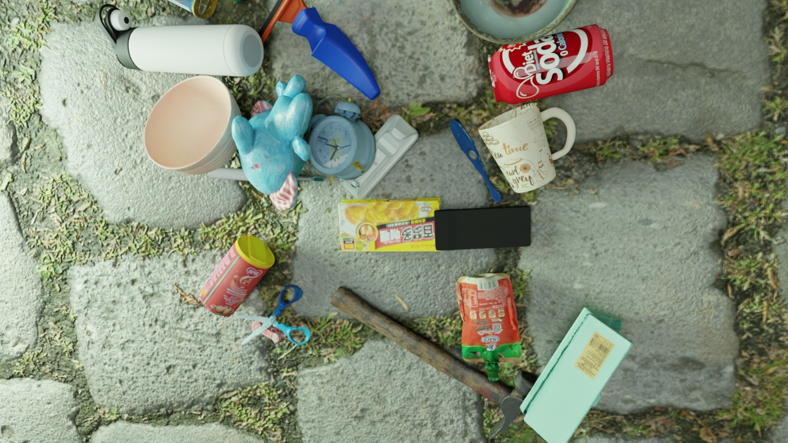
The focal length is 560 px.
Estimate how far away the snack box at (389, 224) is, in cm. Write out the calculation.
Edge pixels: (339, 224), (434, 224)
Real size across the line of sight: about 13.9 cm
Size in the image = 434 - 339 = 95 px
Depth = focal length * real size / size in the image = 560 * 13.9 / 95 = 81.9 cm
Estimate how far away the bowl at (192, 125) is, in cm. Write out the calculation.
Edge pixels: (194, 76), (194, 174)
Real size across the line of sight: about 14.4 cm
Size in the image = 174 - 76 = 98 px
Depth = focal length * real size / size in the image = 560 * 14.4 / 98 = 82.3 cm
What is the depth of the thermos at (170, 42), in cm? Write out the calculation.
Edge pixels: (104, 29), (264, 54)
Real size across the line of sight: about 22.9 cm
Size in the image = sqrt((264 - 104)^2 + (54 - 29)^2) = 162 px
Depth = focal length * real size / size in the image = 560 * 22.9 / 162 = 79.2 cm
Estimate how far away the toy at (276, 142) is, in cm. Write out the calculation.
Edge pixels: (295, 75), (287, 210)
Real size across the line of sight: about 18.4 cm
Size in the image = sqrt((295 - 287)^2 + (210 - 75)^2) = 135 px
Depth = focal length * real size / size in the image = 560 * 18.4 / 135 = 76.3 cm
